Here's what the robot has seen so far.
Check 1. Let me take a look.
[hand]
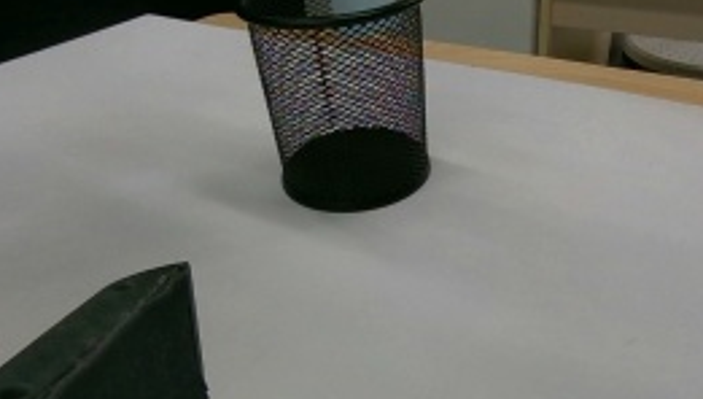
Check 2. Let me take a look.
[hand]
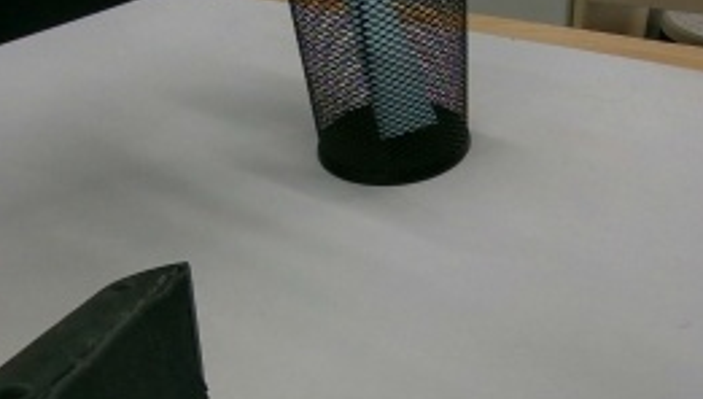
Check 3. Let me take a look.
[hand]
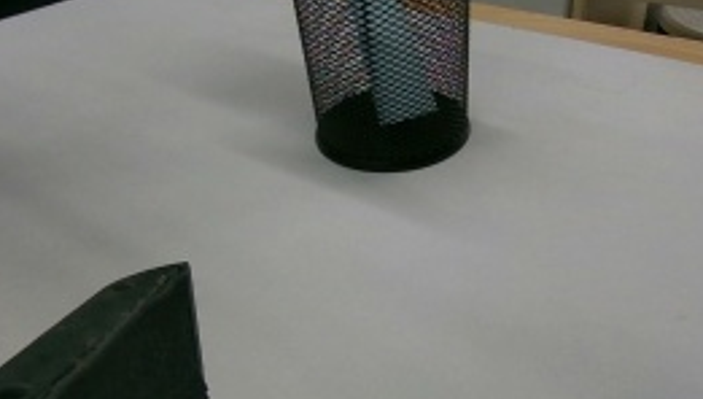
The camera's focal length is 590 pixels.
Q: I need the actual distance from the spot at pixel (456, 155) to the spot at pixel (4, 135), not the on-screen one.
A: 26.4 cm
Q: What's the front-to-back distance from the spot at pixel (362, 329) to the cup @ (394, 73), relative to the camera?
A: 5.8 cm
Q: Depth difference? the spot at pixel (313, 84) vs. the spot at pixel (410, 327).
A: 8.9 cm
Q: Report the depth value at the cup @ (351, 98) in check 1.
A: 27.2 cm
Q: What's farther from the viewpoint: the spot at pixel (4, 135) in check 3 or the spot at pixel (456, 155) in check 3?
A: the spot at pixel (4, 135) in check 3
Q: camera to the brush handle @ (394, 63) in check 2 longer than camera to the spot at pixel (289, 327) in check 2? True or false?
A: true
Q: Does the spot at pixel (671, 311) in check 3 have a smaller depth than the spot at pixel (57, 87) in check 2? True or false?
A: true
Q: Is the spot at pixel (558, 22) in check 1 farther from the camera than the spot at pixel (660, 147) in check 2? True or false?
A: true
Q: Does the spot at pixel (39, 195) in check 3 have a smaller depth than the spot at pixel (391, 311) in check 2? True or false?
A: false
